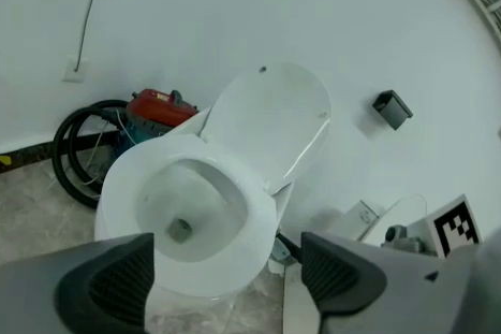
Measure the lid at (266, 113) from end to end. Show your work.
True size: about 35.5 cm
Edge pixels: (230, 84), (316, 154)
Apparent size = sqrt((316 - 230)^2 + (154 - 84)^2) = 111 px
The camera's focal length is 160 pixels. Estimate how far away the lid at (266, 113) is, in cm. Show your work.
Distance = focal length * true size / apparent size = 160 * 35.5 / 111 = 51.2 cm
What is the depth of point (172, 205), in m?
0.484
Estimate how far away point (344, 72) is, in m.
0.654
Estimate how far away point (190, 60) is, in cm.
87.5
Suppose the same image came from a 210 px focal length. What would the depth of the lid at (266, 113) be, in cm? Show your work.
Distance = focal length * true size / apparent size = 210 * 35.5 / 111 = 67.2 cm
